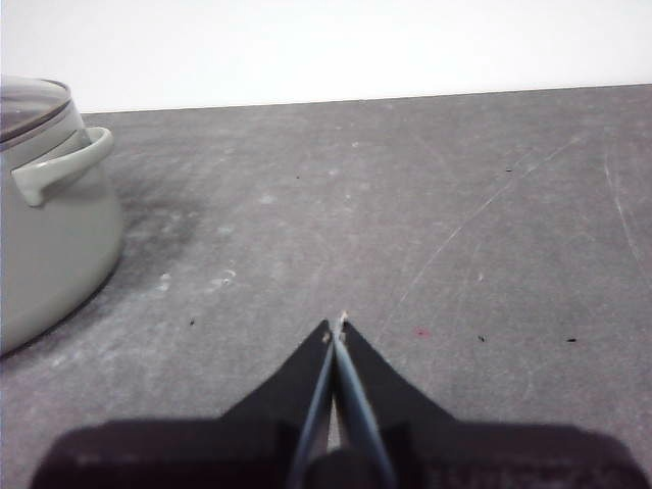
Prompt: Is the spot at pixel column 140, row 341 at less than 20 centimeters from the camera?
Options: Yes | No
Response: No

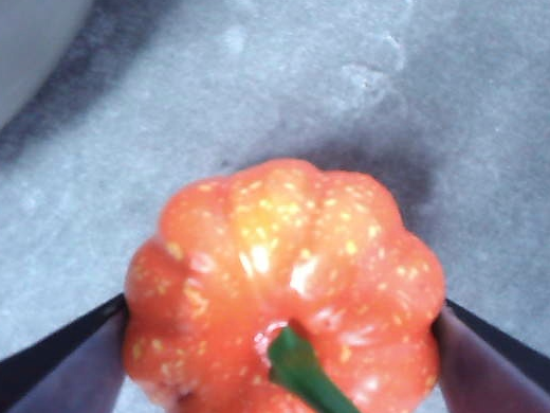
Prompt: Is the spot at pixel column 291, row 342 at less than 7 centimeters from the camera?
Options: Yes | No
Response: No

